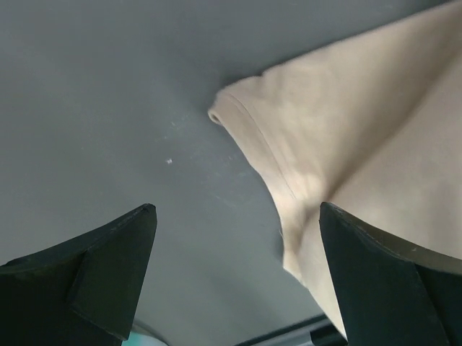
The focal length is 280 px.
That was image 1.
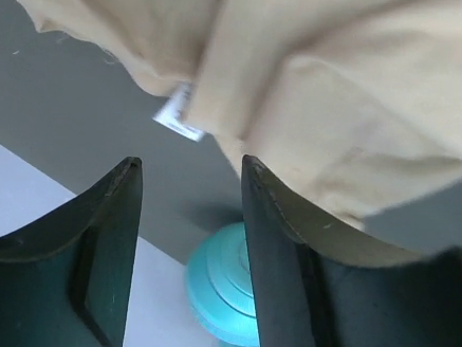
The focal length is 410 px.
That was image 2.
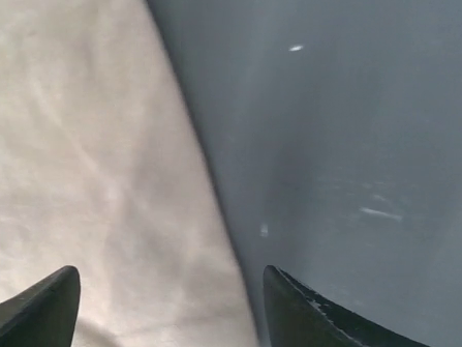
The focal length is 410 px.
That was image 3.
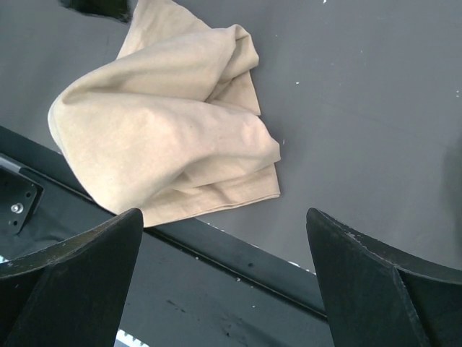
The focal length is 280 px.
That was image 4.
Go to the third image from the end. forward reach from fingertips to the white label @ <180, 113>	69 mm
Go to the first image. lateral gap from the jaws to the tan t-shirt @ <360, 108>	right by 79 mm
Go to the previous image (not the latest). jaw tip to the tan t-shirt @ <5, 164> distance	97 mm
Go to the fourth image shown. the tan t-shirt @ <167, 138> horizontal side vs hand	left
